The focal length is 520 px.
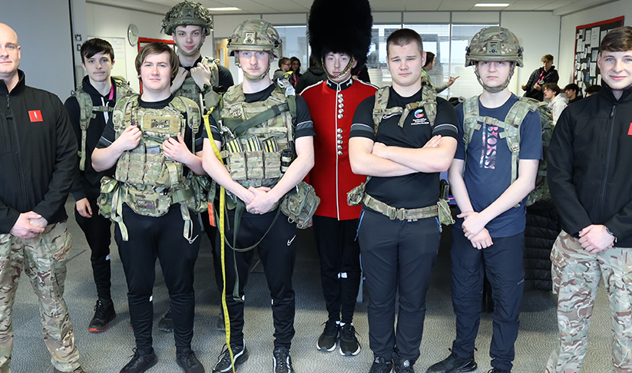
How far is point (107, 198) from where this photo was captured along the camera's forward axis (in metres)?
2.72

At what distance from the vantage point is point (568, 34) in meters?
12.3

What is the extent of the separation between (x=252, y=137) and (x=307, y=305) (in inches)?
66.1

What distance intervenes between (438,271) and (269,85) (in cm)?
252

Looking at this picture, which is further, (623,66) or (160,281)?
(160,281)

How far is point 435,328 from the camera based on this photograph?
11.2 feet

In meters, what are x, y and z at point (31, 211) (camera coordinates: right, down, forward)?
(-1.35, 0.12, 2.47)

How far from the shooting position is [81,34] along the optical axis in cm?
829

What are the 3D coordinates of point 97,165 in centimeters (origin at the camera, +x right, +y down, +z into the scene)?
(-111, -11, 266)

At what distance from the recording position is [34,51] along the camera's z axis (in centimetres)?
715

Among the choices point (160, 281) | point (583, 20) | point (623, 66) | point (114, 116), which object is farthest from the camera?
point (583, 20)

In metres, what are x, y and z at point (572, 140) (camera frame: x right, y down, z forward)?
(1.17, -0.21, 2.39)

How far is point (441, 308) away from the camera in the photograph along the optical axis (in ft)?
12.3

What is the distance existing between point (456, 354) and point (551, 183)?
3.62ft

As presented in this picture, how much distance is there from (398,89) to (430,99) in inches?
6.2

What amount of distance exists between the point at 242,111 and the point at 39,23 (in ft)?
20.3

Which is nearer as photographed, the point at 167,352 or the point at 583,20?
the point at 167,352

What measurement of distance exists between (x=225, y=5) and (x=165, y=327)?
32.2 ft

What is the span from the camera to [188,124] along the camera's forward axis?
2682 mm

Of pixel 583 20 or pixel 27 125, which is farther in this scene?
pixel 583 20

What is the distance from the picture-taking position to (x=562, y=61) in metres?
12.8

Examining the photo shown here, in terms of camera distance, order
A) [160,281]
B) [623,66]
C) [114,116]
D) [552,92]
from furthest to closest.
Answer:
1. [552,92]
2. [160,281]
3. [114,116]
4. [623,66]

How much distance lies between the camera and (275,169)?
2558mm
